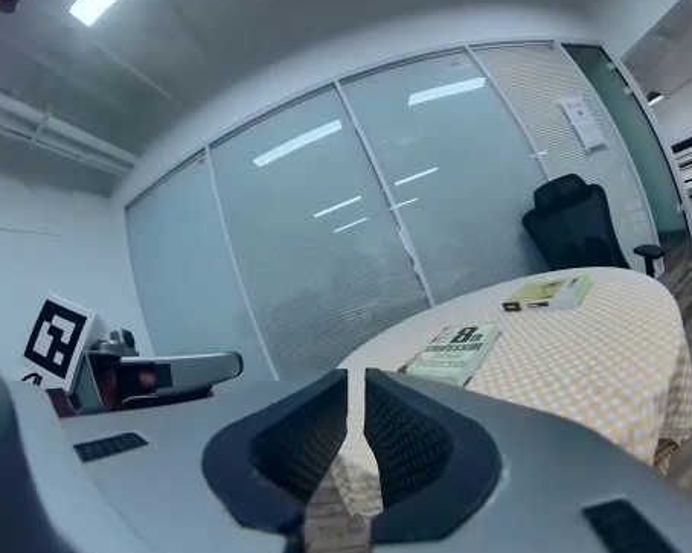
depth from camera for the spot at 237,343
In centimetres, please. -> Around 149 centimetres.
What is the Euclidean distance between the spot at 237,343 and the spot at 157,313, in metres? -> Roughly 0.80 metres in a straight line.
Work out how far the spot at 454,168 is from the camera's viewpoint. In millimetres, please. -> 1246 millimetres from the camera.
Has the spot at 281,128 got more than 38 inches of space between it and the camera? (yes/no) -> Yes
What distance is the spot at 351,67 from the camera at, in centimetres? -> Close to 131 centimetres.
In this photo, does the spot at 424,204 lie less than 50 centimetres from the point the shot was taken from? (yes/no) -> No
